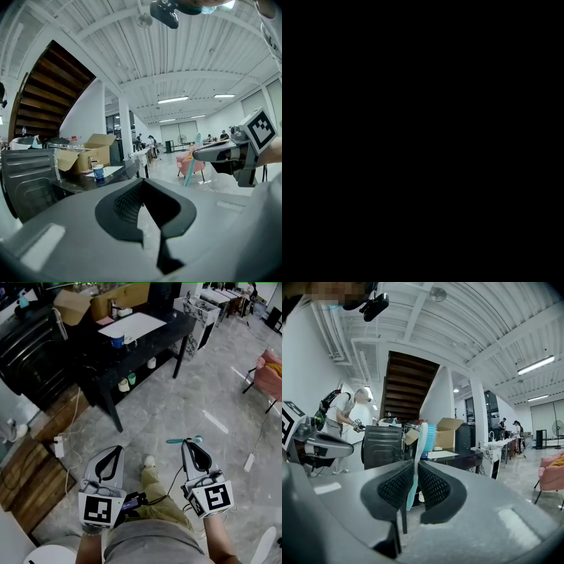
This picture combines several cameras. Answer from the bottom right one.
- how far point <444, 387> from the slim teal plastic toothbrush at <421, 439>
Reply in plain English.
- The direct distance between point <444, 387> and the slim teal plastic toothbrush at <421, 439> works out to 1.96 m.
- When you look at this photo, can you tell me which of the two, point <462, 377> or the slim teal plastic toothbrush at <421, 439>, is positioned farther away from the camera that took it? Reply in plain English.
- Of point <462, 377> and the slim teal plastic toothbrush at <421, 439>, the one farther from the camera is point <462, 377>.
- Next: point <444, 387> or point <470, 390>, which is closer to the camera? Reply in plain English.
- Looking at point <444, 387> and point <470, 390>, the camera sits closer to point <444, 387>.
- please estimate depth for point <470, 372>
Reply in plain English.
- Looking through the camera, point <470, 372> is about 1.77 m away.
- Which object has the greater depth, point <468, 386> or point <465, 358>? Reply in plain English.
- Measured from the camera, the farther of point <468, 386> and point <465, 358> is point <468, 386>.
